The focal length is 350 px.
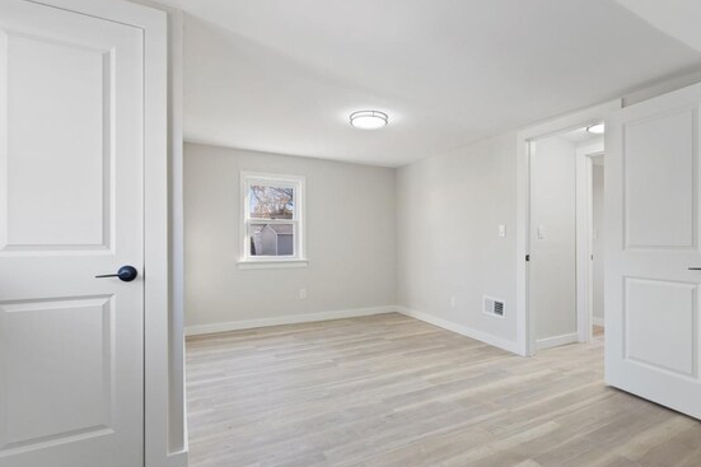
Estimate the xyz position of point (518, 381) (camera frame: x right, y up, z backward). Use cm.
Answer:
(136, -119, -274)

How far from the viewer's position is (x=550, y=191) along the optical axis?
12.5ft

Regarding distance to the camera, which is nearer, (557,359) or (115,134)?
(115,134)

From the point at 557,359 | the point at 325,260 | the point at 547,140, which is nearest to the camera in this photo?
the point at 557,359

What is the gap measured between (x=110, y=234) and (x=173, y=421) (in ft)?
3.07

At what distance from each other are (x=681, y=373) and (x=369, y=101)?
291 centimetres

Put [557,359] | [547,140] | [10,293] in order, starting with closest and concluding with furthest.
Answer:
[10,293] → [557,359] → [547,140]

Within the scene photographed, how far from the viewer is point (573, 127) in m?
3.03

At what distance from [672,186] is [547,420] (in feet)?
5.62

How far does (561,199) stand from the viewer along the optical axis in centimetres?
388

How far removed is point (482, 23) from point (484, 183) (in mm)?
2295

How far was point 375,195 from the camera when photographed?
17.8 ft

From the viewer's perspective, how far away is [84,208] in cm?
160

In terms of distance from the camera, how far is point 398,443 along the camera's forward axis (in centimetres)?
190

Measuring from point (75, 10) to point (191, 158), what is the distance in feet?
9.13

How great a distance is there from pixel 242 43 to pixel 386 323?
364 centimetres

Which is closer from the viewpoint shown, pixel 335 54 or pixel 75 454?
pixel 75 454

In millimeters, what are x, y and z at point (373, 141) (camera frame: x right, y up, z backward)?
(274, 1057, -4124)

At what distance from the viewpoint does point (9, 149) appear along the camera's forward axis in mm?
1506

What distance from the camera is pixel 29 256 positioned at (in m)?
1.51

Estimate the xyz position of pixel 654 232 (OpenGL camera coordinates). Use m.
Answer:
(2.07, 0.01, -2.31)

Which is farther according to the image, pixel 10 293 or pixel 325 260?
pixel 325 260

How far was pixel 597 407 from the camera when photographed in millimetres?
2257
